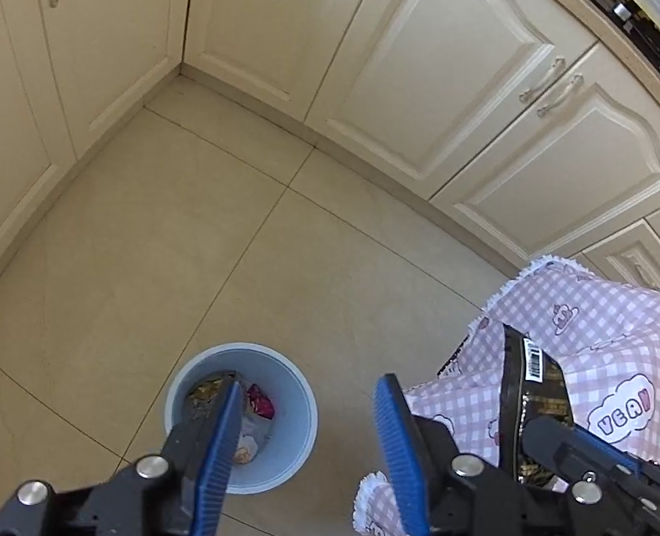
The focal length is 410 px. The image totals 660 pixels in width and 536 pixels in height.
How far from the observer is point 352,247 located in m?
1.096

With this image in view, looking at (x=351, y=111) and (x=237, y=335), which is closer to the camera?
(x=237, y=335)

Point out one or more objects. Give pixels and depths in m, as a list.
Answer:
- tiled floor [143,266]: 0.886 m

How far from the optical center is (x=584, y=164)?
2.553ft

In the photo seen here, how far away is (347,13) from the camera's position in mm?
744

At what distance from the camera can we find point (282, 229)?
3.424 ft

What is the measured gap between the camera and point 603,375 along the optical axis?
1.171 feet

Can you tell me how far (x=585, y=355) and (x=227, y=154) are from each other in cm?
97.3

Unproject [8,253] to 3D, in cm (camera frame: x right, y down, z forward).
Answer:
(-74.4, -4.2, 73.6)

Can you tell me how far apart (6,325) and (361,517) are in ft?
2.783

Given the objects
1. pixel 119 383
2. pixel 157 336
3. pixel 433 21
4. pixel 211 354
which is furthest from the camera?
pixel 157 336

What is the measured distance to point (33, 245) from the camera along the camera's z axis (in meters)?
0.801

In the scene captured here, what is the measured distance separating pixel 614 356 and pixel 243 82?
1.056 meters

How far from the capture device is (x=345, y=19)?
2.496ft

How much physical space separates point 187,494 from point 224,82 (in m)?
1.186

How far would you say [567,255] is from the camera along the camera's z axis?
102.2cm

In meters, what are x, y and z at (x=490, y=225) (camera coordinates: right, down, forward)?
(0.452, -0.121, 1.090)

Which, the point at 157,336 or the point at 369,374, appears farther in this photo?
the point at 369,374
